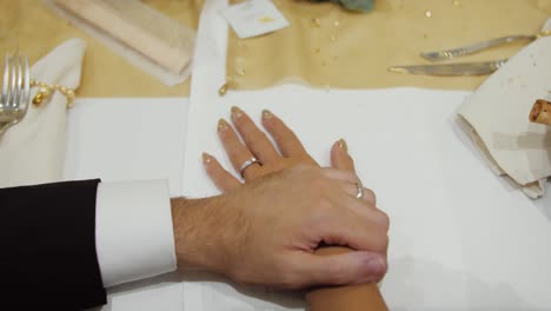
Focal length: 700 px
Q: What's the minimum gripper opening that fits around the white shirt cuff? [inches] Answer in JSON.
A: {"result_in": 3.3}
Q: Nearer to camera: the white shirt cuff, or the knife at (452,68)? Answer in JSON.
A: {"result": "white shirt cuff"}
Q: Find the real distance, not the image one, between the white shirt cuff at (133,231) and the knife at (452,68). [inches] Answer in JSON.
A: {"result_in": 16.0}
